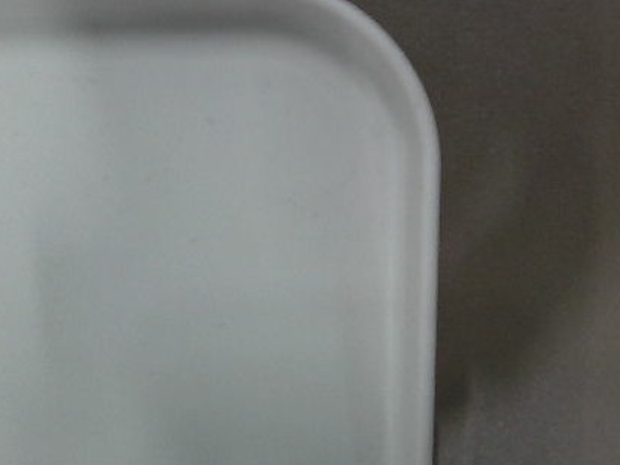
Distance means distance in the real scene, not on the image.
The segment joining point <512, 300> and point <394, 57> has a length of 0.064 m.
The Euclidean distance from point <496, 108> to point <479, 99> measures 0.004 m.
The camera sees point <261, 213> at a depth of 0.141 m.
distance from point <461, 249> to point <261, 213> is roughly 0.049 m
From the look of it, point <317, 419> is 0.149 m from the camera.
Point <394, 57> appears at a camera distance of 0.140 m.
